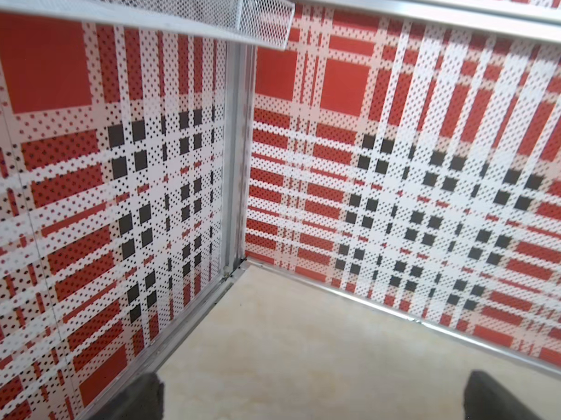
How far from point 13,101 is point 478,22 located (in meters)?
0.477

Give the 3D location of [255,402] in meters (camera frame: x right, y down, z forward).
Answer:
(-0.029, 0.226, 0.392)

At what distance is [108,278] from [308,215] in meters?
0.330

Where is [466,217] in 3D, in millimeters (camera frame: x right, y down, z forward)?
(307, 11, 480)

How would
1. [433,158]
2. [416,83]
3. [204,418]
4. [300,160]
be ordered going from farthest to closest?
[300,160], [433,158], [416,83], [204,418]

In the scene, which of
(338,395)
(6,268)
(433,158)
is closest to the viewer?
(6,268)

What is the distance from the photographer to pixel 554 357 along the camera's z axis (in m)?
0.509

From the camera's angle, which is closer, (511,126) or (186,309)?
(511,126)

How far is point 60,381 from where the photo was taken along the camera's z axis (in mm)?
373

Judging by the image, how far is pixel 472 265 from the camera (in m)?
0.509

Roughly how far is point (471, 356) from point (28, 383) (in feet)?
1.929

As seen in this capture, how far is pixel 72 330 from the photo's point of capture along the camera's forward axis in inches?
14.56

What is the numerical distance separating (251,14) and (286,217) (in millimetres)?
324

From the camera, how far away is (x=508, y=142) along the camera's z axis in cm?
41.6

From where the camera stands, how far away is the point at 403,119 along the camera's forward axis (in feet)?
1.509

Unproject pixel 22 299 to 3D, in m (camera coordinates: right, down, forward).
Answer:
(-0.233, 0.077, 0.310)

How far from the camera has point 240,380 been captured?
0.416 meters

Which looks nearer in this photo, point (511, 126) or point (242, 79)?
point (511, 126)

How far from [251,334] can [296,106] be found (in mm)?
348

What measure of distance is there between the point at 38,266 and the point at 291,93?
388mm

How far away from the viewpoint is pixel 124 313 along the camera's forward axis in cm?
44.2

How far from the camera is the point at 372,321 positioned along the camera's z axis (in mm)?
526

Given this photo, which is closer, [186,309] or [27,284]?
[27,284]
